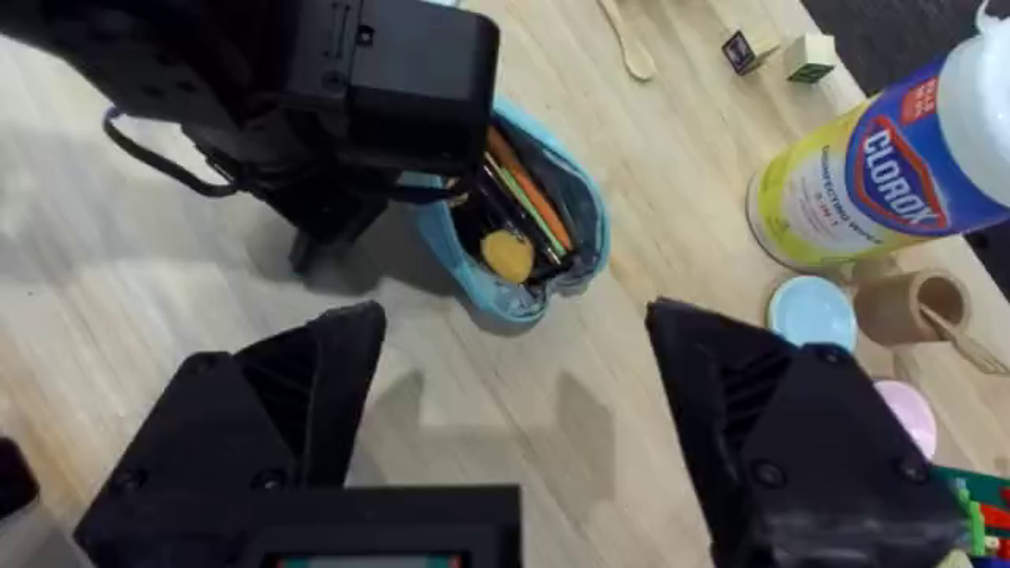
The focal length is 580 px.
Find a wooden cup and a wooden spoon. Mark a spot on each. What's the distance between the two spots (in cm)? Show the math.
Wooden cup: at (906, 308), depth ~ 45.2 cm
Wooden spoon: at (622, 38), depth ~ 50.5 cm
Difference in the image plane ~ 31.6 cm
Depth difference = 50.5 - 45.2 = 5.3 cm
Distance = sqrt(difference in the image plane**2 + depth difference**2) = sqrt(31.6**2 + 5.3**2) = 32.0 cm
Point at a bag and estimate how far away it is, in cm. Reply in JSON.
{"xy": [521, 237], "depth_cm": 42.7}
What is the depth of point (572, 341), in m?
0.45
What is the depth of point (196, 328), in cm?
40.3
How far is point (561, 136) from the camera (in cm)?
48.1
